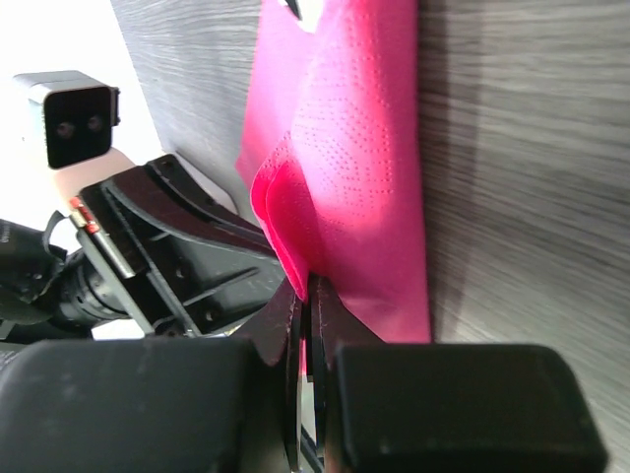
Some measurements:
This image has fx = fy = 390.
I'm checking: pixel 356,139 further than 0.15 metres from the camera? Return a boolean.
false
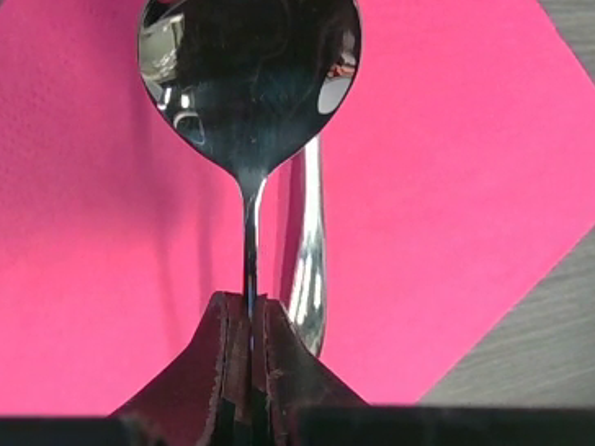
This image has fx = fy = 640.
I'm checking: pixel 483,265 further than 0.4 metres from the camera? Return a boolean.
false
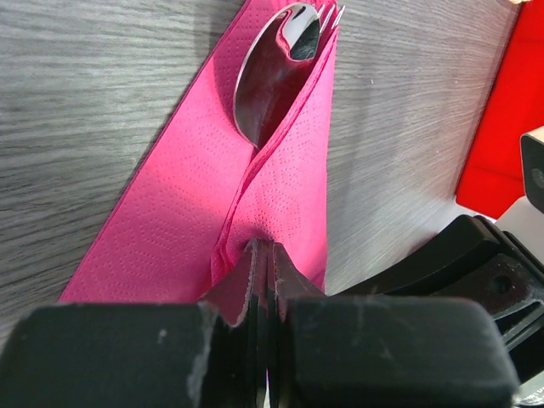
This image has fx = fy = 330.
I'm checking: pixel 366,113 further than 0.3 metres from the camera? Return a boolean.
false
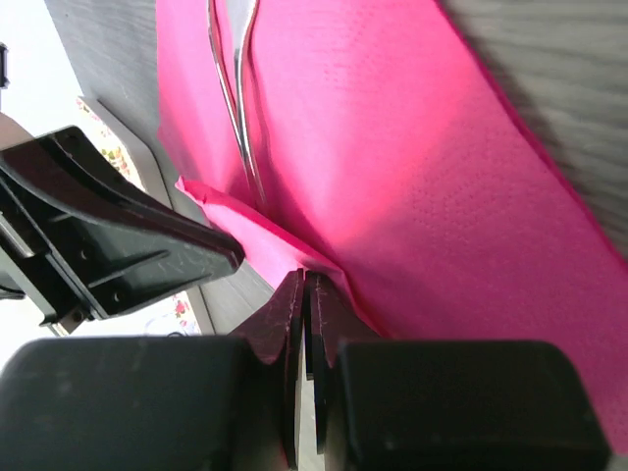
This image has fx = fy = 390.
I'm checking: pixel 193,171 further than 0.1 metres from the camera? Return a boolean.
true
